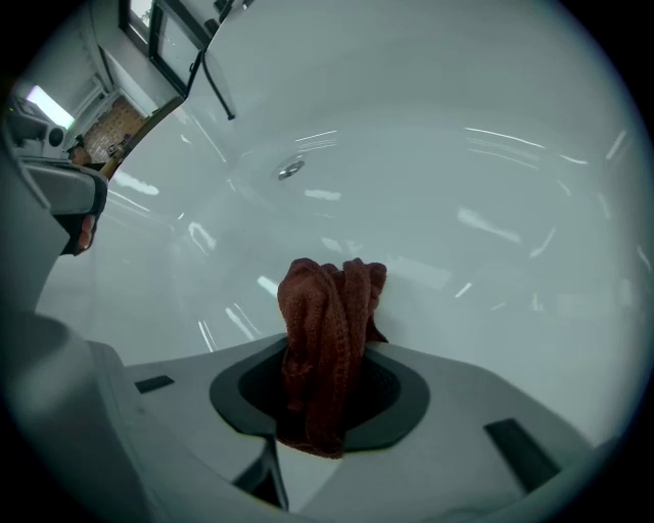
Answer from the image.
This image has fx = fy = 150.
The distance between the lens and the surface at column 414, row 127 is 0.176 m.
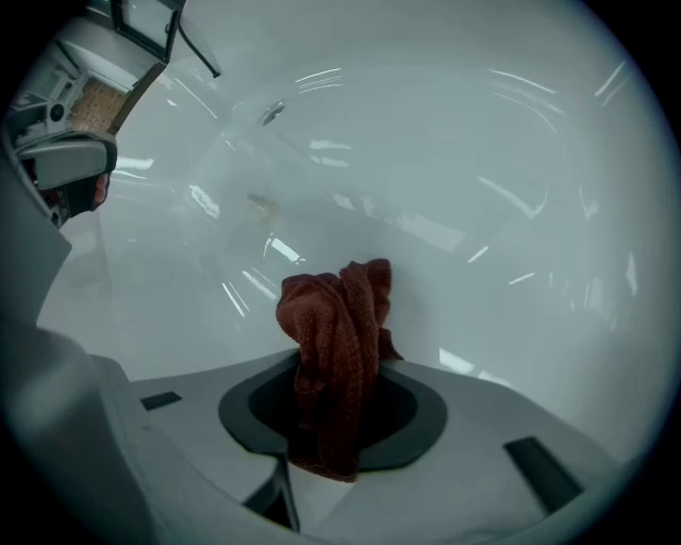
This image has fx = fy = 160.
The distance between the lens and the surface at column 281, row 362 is 0.081 m.
